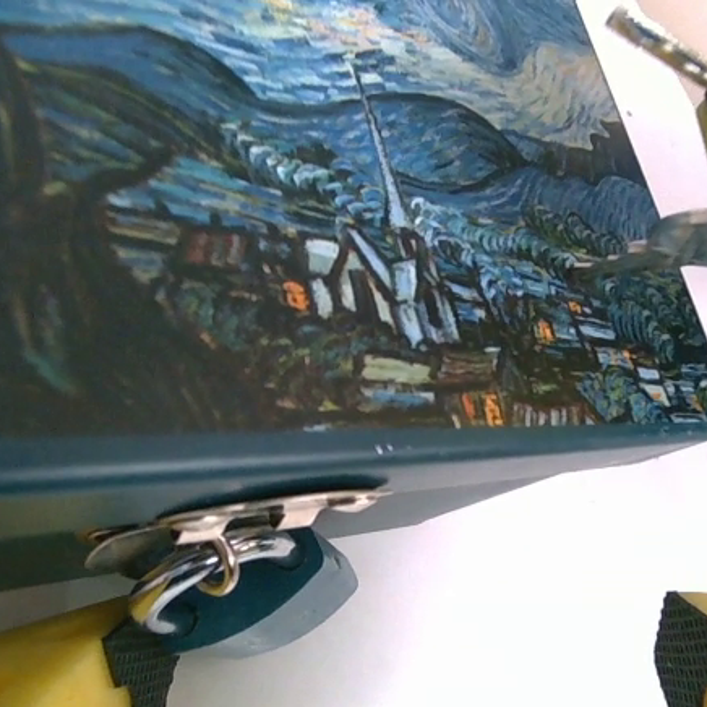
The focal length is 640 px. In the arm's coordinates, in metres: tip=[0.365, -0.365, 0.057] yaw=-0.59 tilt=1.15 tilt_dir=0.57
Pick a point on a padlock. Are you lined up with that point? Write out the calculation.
Padlock: at (279, 597)
Going straight down, the gripper lands at: (279, 656)
Gap right in the picture ≈ -0.023 m
Gap up in the picture ≈ 0.000 m
Picture right, in the arm's axes = (cos(yaw), sin(yaw)) = (cos(-0.59), sin(-0.59)) = (0.831, -0.556)
Picture up, in the arm's axes = (-sin(yaw), cos(yaw)) = (0.556, 0.831)
Move = gap right × picture right + gap up × picture up = -0.023 × (0.831, -0.556) + 0.000 × (0.556, 0.831) = (-0.019, 0.013) m
Target = tip + move = (0.365, -0.365) + (-0.019, 0.013) = (0.346, -0.352) m
Length of the move = √((-0.019)² + 0.013²) = 0.023 m
Lined up (within 0.02 m)? 0.023 ≥ 0.02, so no
